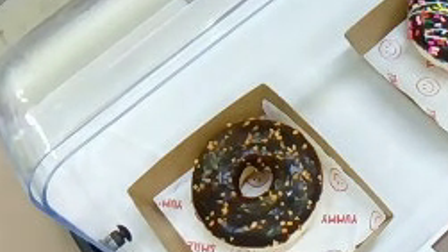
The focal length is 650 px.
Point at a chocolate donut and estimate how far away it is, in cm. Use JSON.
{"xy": [257, 143], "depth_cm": 44.3}
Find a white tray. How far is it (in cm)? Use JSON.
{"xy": [290, 45], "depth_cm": 52.4}
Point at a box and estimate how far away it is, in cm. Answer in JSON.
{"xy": [174, 165], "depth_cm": 46.2}
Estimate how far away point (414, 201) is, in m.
0.447
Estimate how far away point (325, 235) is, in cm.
44.3
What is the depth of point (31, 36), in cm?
34.9
